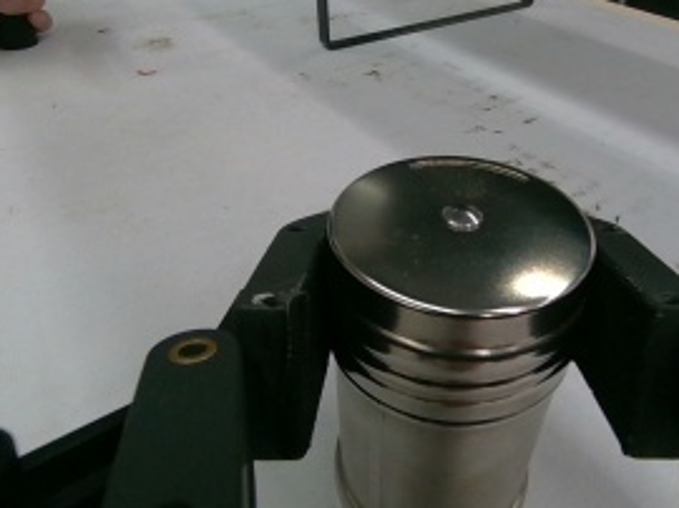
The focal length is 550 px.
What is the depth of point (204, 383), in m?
0.061
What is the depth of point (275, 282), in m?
0.076
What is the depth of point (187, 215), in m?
0.216
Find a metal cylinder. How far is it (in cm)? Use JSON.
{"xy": [461, 242], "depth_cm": 7.7}
